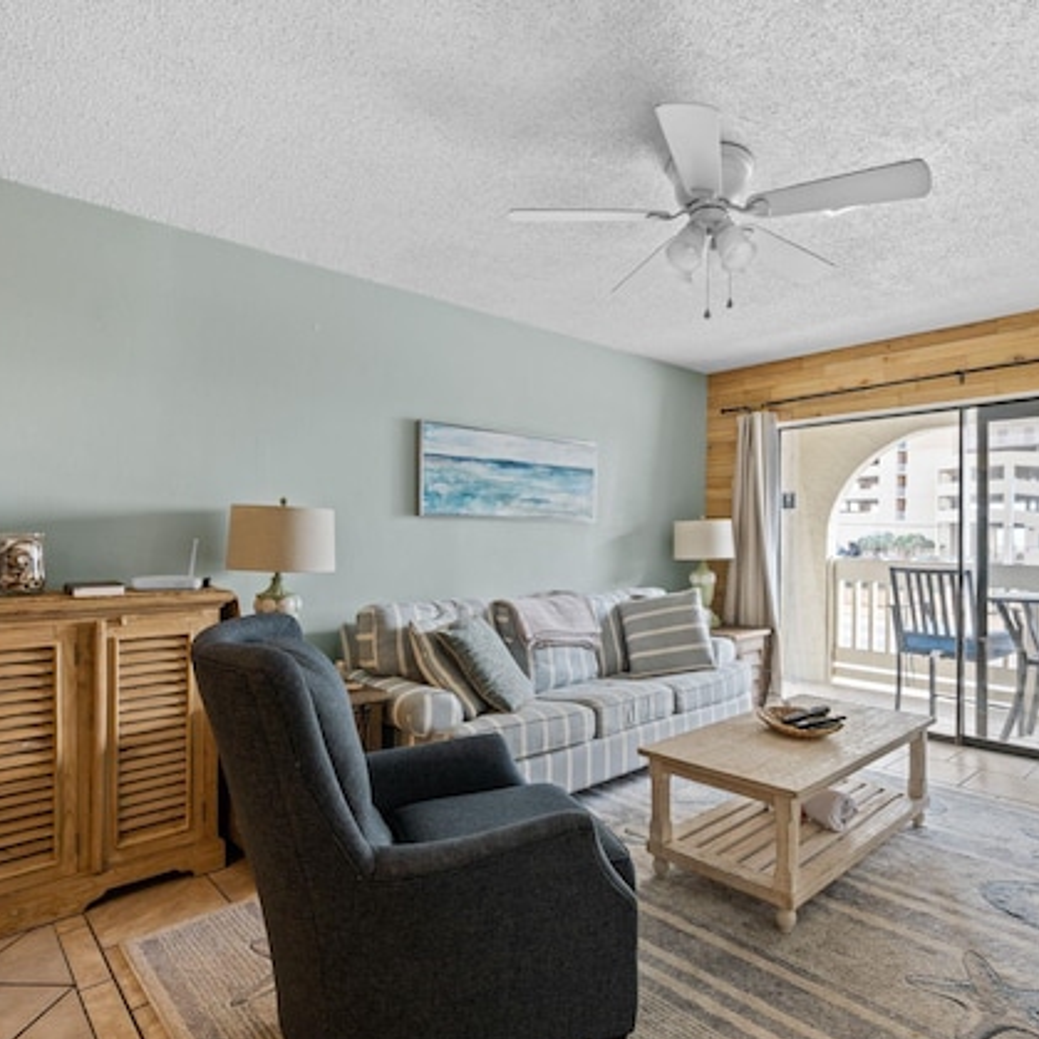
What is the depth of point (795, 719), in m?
2.705
